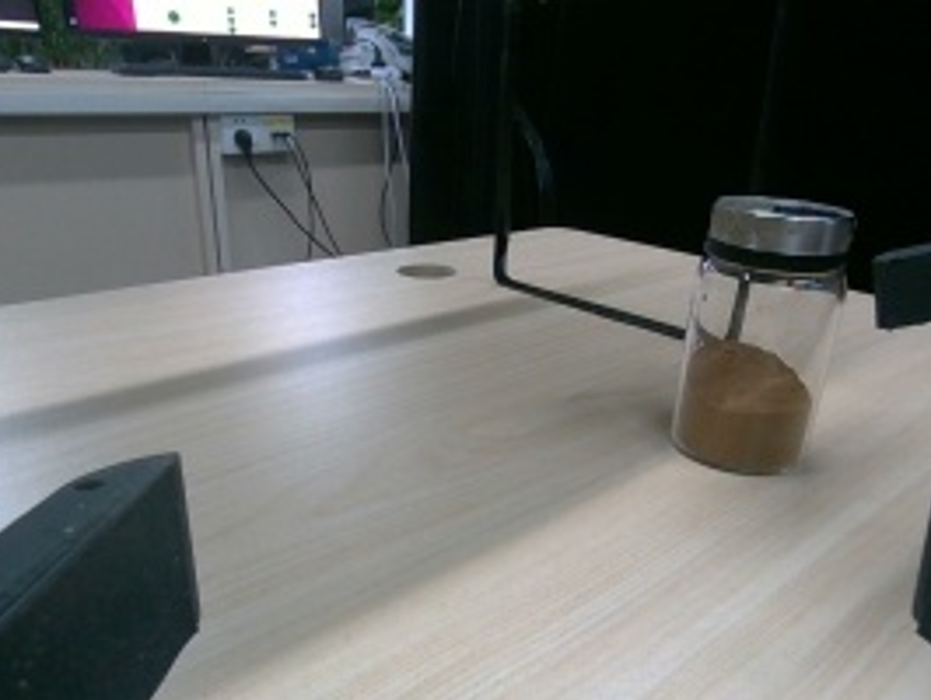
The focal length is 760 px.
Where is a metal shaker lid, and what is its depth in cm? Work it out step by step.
Pixel: (764, 225)
Opposite edges: (712, 226), (852, 236)
Size in the image = sqrt((852 - 712)^2 + (236 - 226)^2) = 140 px
True size: about 5.2 cm
Distance = focal length * true size / size in the image = 760 * 5.2 / 140 = 28.2 cm
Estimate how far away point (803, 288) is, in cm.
28.9
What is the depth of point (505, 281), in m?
0.59
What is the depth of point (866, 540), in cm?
27.9
